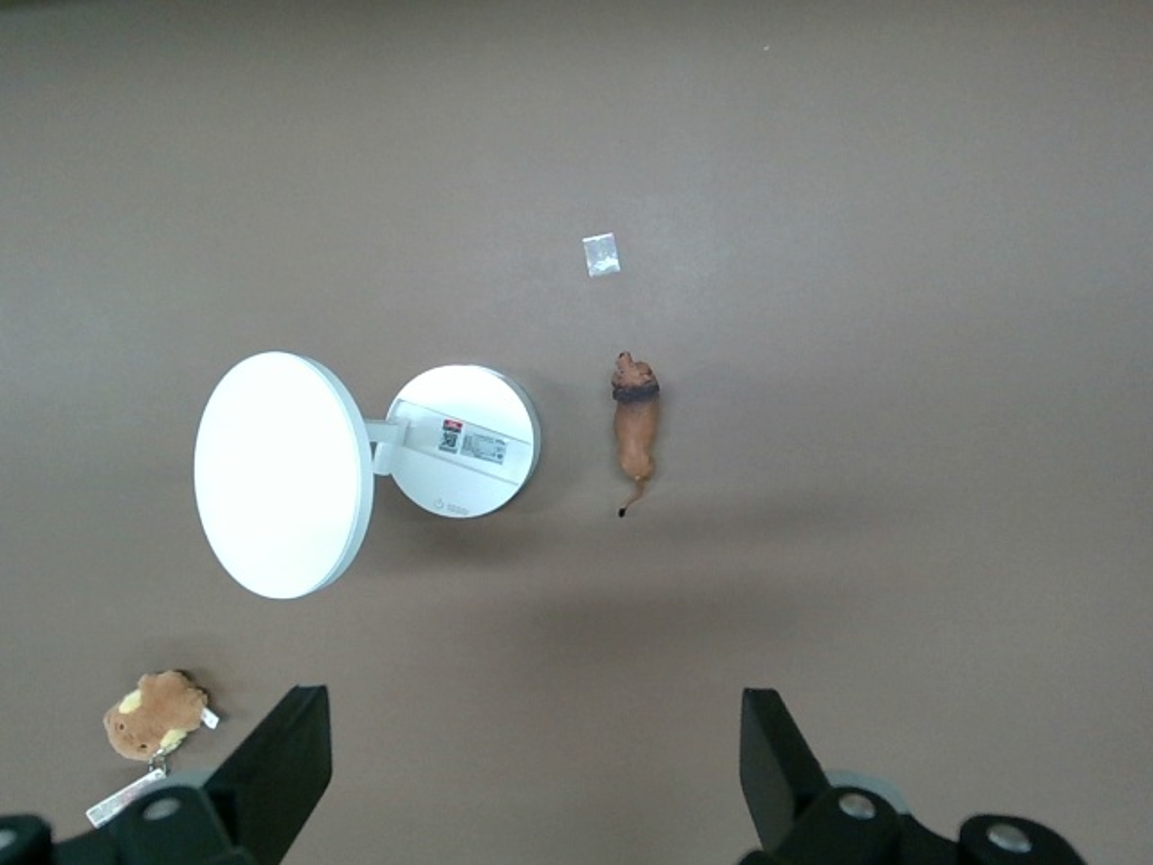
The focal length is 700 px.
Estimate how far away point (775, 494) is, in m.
0.55
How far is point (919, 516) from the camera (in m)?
0.54
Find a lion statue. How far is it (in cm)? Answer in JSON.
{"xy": [635, 422], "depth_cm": 50.1}
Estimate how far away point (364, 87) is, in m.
0.54
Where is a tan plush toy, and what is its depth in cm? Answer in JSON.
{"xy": [154, 714], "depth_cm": 57.9}
